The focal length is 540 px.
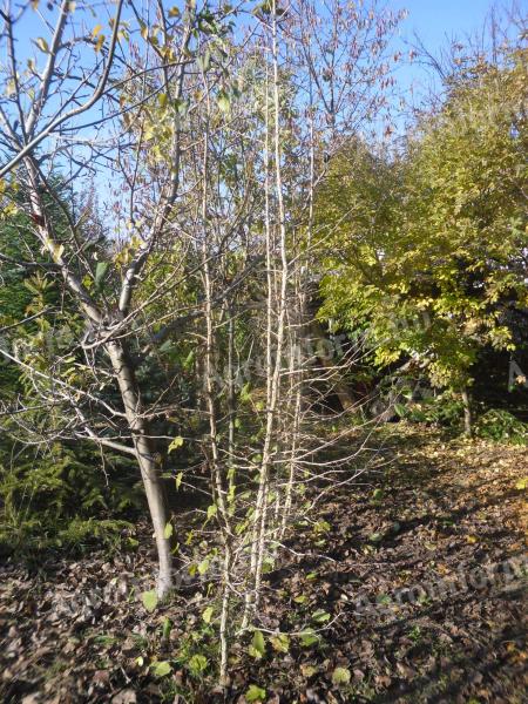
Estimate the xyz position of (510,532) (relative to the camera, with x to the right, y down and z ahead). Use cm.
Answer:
(195, 142, 428)

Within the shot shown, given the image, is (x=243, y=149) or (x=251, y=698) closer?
(x=251, y=698)

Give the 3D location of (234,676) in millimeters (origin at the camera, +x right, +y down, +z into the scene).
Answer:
(-147, 1594, 2666)

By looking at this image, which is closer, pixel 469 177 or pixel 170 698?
pixel 170 698

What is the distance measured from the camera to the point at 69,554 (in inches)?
153

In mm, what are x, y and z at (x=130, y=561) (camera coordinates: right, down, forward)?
(-944, 1485, 3848)

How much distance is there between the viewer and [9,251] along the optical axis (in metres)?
4.71

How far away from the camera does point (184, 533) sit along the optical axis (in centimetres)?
421

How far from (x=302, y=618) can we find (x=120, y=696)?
1.08 meters

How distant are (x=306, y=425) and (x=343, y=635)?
1309mm

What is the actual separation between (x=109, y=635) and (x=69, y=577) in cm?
75

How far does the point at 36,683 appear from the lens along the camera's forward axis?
8.79 feet

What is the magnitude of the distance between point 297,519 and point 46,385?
5.69 ft

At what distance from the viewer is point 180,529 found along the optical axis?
4262 millimetres

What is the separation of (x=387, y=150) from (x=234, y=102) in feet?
13.8

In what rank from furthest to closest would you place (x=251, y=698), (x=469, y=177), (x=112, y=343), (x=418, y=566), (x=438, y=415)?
(x=438, y=415) > (x=469, y=177) > (x=418, y=566) > (x=112, y=343) > (x=251, y=698)

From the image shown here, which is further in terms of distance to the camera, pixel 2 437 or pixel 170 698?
pixel 2 437

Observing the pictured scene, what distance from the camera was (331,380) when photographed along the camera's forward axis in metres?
6.43

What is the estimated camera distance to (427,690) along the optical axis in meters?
2.63

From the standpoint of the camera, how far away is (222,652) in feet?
8.52

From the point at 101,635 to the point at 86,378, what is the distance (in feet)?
4.73

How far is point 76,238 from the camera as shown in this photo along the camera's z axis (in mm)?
2518

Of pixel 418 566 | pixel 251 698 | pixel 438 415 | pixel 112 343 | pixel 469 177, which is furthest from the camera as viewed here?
pixel 438 415
